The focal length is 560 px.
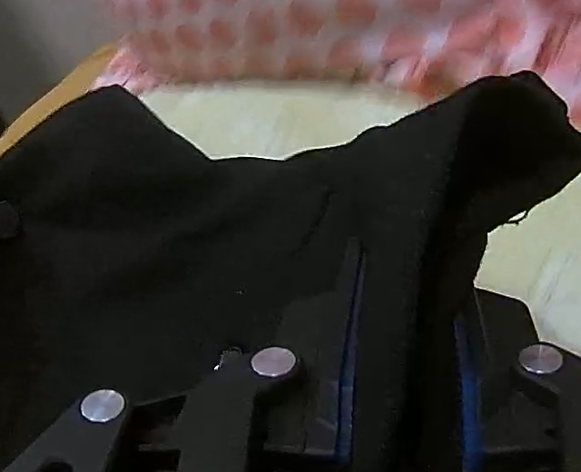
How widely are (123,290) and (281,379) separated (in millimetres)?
182

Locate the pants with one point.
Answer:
[191,239]

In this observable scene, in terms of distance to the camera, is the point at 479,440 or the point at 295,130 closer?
the point at 479,440

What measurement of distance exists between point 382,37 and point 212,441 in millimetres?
295

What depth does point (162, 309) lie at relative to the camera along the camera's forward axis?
232 millimetres

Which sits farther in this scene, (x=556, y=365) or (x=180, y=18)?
(x=180, y=18)

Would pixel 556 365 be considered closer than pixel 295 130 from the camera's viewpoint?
Yes

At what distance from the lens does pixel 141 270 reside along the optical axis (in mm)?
246

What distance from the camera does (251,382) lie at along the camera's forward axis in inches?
3.12

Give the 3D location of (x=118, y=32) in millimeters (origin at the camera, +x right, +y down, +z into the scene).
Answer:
(-174, -186, 503)

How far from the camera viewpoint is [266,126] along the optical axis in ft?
1.153

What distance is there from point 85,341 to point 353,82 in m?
0.219

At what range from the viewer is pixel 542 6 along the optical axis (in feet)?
0.856

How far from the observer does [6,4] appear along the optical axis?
89.6cm

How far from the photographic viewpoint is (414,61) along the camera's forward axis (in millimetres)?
297

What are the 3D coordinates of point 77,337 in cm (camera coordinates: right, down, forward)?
(-9.9, 5.0, 24.4)

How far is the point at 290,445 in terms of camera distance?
0.235ft

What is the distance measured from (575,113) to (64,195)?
25.3 centimetres
